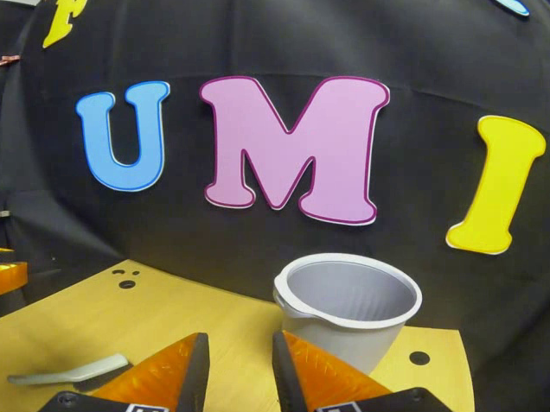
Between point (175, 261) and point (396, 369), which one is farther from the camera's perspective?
point (175, 261)

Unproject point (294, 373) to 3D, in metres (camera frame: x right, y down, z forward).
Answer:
(0.012, 0.087, 0.106)

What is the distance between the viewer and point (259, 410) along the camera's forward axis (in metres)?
0.322

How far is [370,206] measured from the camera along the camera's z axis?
1.606 ft

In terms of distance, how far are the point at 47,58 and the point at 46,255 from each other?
2.462 feet

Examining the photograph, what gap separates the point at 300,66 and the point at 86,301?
29.89 inches

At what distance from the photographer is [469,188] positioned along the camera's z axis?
16.53 inches

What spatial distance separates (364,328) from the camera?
0.965ft

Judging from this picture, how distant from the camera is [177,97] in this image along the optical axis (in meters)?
0.502

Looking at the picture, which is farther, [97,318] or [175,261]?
[175,261]

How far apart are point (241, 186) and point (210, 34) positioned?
14.19 inches

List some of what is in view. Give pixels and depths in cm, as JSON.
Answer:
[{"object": "bench", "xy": [91, 319], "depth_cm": 47.3}, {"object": "bin", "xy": [346, 310], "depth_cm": 49.8}]

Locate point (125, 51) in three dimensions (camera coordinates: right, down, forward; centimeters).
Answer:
(-32.8, -41.7, 47.7)

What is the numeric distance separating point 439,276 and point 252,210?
0.429 meters

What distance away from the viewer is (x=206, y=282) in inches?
26.91

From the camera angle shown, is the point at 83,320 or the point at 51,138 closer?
the point at 83,320

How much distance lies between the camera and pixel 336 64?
40.7 cm

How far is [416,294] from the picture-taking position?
373 millimetres
